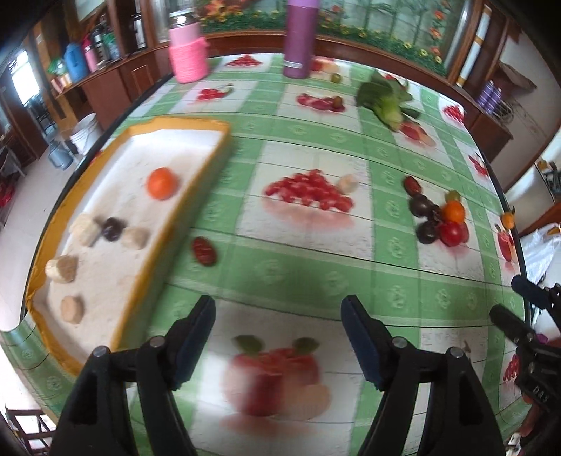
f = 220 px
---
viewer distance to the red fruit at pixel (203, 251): 0.177 metres
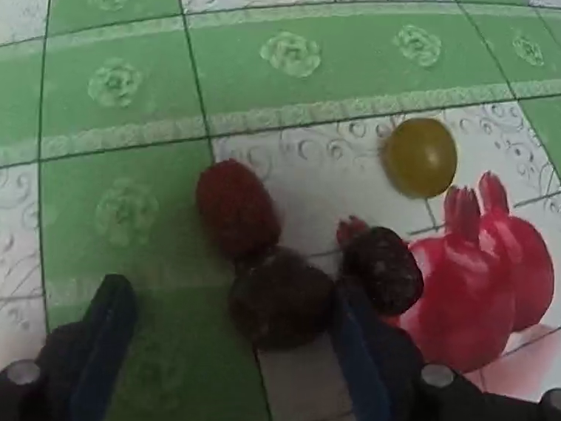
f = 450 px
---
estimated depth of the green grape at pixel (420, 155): 0.131 metres
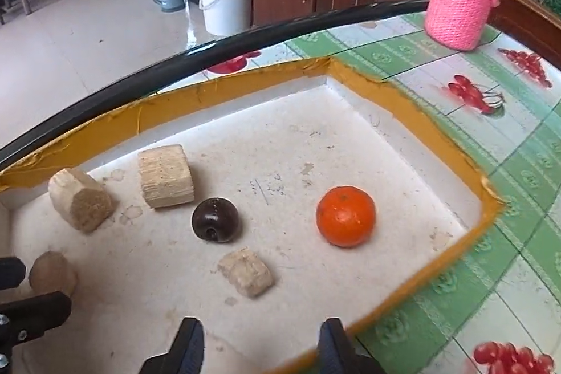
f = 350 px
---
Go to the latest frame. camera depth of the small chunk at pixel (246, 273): 0.173 metres
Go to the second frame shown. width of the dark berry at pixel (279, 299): 0.027 metres
